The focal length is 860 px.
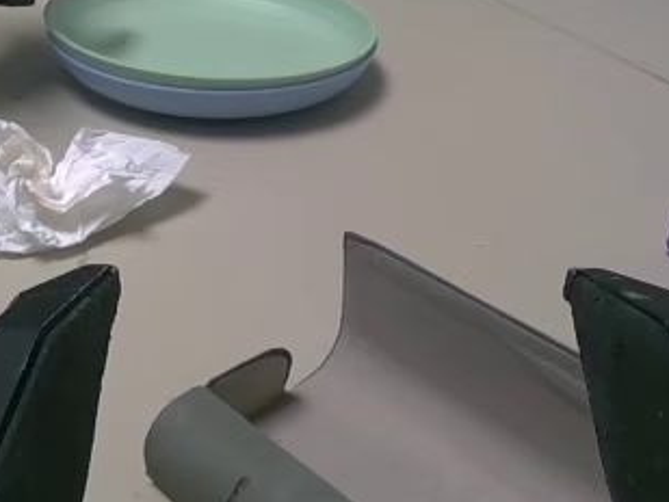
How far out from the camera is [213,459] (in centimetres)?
22.4

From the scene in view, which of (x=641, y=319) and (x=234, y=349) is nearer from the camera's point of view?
(x=641, y=319)

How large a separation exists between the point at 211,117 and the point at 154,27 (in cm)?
13.0

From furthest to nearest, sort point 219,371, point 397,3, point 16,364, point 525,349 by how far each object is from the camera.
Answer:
point 397,3 → point 219,371 → point 525,349 → point 16,364

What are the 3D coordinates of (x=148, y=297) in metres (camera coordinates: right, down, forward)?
(-0.070, 0.017, 0.315)

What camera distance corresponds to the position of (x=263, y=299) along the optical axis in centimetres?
32.4

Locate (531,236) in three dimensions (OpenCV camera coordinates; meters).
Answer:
(0.085, -0.006, 0.387)

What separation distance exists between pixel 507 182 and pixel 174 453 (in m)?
0.250

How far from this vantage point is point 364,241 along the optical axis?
262 mm

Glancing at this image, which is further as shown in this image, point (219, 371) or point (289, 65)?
point (289, 65)

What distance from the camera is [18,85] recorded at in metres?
0.459

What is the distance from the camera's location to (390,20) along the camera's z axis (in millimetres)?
622

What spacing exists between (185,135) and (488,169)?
15.3cm

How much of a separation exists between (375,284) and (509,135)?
0.773 feet

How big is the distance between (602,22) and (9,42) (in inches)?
17.34

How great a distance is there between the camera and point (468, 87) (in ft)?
1.734

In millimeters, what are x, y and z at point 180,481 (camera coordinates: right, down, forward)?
(-42, 62, 230)

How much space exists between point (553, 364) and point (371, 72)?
0.330 m

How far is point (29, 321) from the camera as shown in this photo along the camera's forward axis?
0.100 meters

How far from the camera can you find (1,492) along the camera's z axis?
8.0 cm

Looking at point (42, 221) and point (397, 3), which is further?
point (397, 3)

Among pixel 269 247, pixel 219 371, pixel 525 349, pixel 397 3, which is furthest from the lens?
pixel 397 3

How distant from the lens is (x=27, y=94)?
0.450 metres
